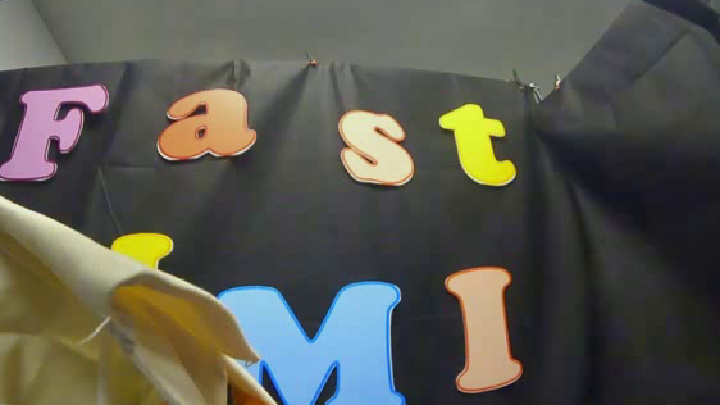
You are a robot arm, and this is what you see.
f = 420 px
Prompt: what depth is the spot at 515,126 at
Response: 110.2 cm

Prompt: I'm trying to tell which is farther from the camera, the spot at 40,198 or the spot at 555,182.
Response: the spot at 555,182

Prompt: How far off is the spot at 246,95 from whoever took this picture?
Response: 95.2 cm

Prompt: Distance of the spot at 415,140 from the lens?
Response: 98.9 cm

